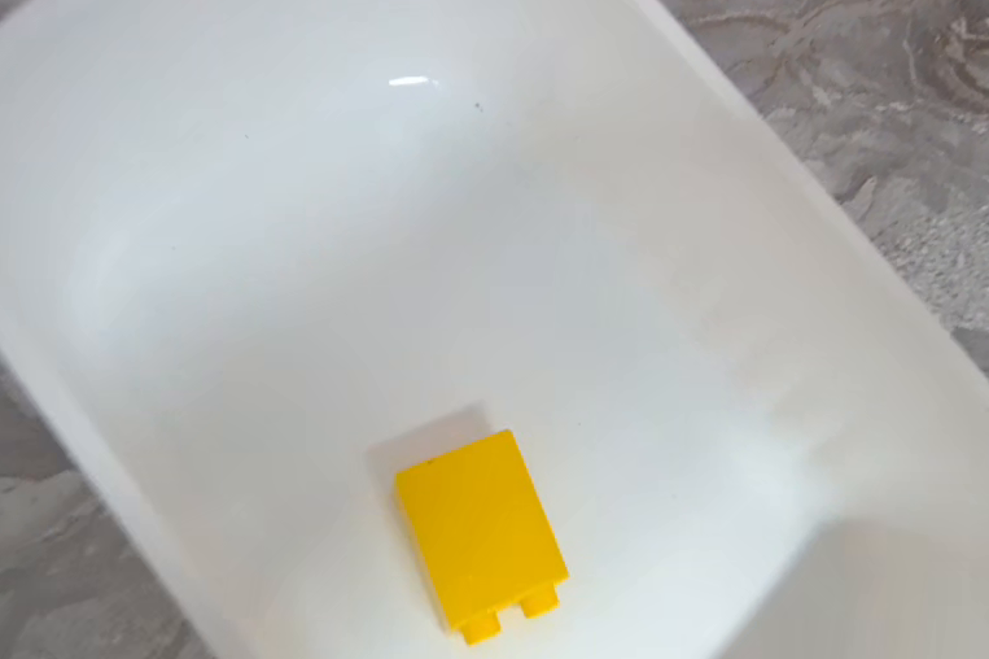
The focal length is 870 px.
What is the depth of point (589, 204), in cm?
26.3
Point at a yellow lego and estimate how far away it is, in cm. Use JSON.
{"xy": [481, 532], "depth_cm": 21.3}
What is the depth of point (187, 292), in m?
0.229
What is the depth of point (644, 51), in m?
0.220
